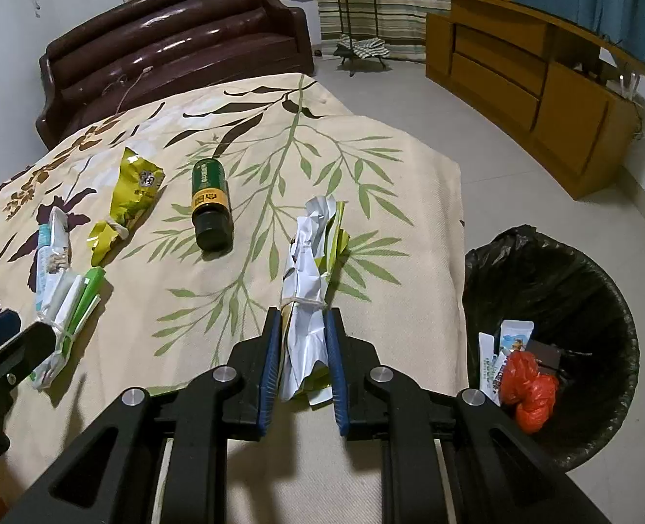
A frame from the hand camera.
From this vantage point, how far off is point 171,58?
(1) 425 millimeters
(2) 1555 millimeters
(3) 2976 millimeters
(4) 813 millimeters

(2)

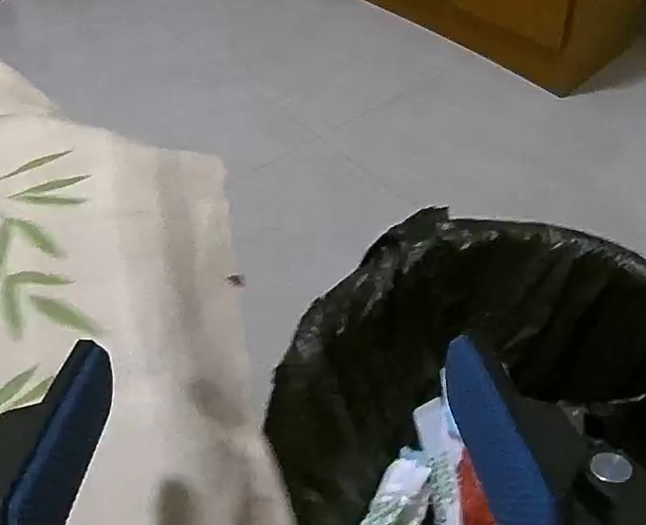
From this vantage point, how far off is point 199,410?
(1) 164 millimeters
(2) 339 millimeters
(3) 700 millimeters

(1)

